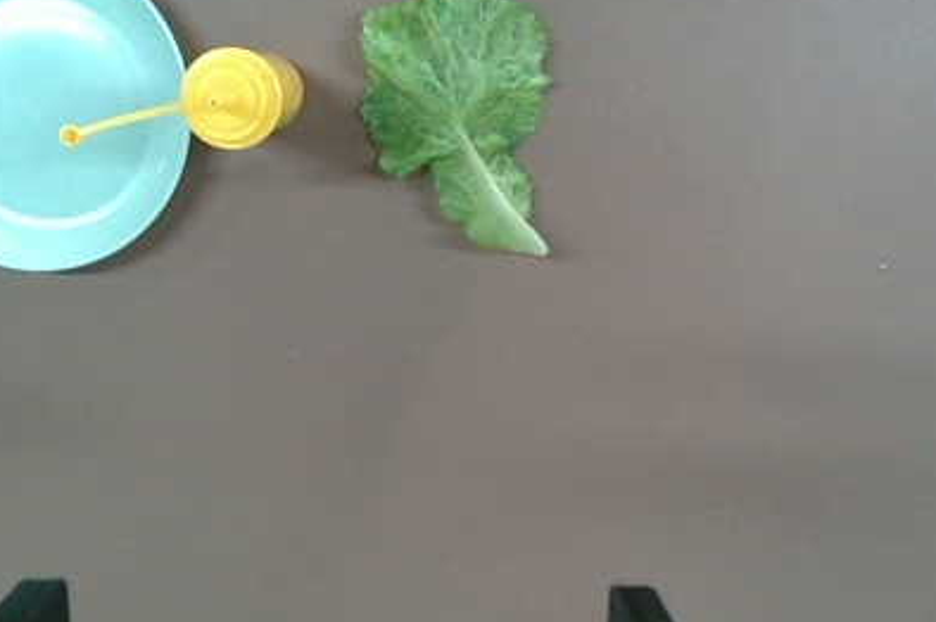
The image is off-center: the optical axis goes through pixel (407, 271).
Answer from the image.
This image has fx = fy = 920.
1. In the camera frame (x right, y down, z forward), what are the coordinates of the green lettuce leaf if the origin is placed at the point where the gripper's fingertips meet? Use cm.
3.9, -16.0, 38.1
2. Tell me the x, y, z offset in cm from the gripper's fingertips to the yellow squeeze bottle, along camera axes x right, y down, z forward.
-6.6, -14.1, 25.6
